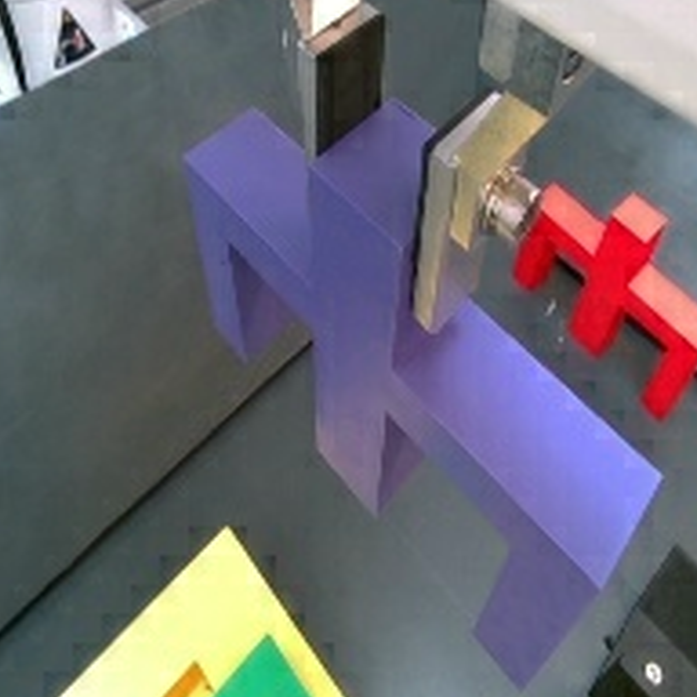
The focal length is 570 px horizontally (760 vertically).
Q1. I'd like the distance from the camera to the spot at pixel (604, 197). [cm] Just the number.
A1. 55.7

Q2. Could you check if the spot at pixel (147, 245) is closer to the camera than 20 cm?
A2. no

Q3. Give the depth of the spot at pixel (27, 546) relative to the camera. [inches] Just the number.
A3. 13.9

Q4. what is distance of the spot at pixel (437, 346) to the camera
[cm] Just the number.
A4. 15.9

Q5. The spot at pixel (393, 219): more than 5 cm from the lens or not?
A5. yes

